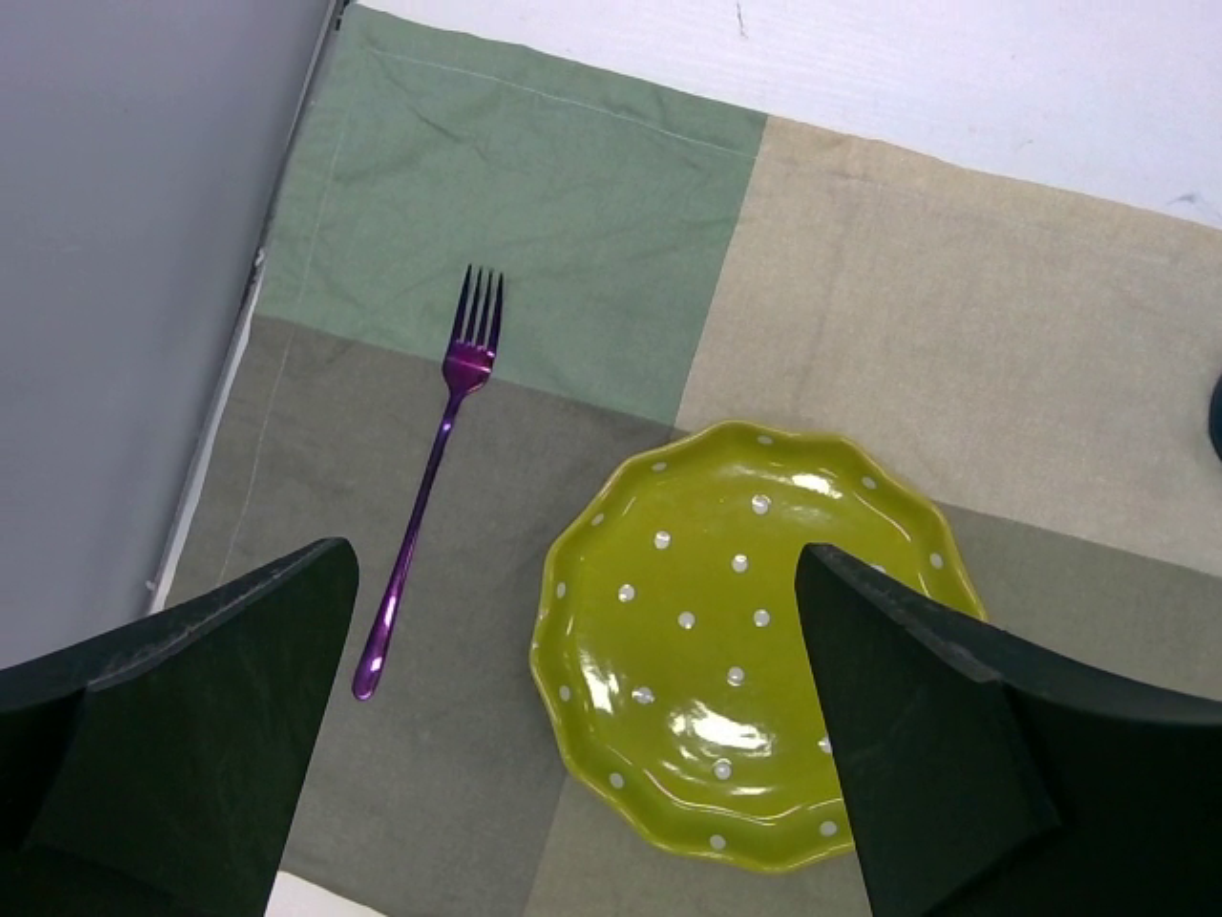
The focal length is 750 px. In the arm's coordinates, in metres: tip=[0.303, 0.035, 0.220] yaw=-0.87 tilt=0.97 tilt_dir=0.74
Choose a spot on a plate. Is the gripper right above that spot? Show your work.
Plate: at (755, 650)
Where the gripper would land: (616, 543)
Error right in the image ≈ 0.062 m
Error up in the image ≈ -0.047 m
Image right, in the arm's axes = (cos(yaw), sin(yaw)) = (cos(-0.87), sin(-0.87)) = (0.645, -0.764)
Image up, in the arm's axes = (-sin(yaw), cos(yaw)) = (0.764, 0.645)
Move = error right × image right + error up × image up = 0.062 × (0.645, -0.764) + (-0.047) × (0.764, 0.645) = (0.004, -0.078) m
Goal = tip + move = (0.303, 0.035) + (0.004, -0.078) = (0.307, -0.043) m
Length of the move = √(0.004² + (-0.078)²) = 0.078 m
Lined up (within 0.02 m)? 0.078 ≥ 0.02, so no
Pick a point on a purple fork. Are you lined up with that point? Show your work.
Purple fork: at (468, 363)
Where the gripper would land: (616, 543)
Error right in the image ≈ -0.071 m
Error up in the image ≈ 0.085 m
Image right, in the arm's axes = (cos(yaw), sin(yaw)) = (cos(-0.87), sin(-0.87)) = (0.645, -0.764)
Image up, in the arm's axes = (-sin(yaw), cos(yaw)) = (0.764, 0.645)
Move = error right × image right + error up × image up = -0.071 × (0.645, -0.764) + 0.085 × (0.764, 0.645) = (0.019, 0.109) m
Goal = tip + move = (0.303, 0.035) + (0.019, 0.109) = (0.322, 0.144) m
Length of the move = √(0.019² + 0.109²) = 0.111 m
Lined up (within 0.02 m)? 0.111 ≥ 0.02, so no
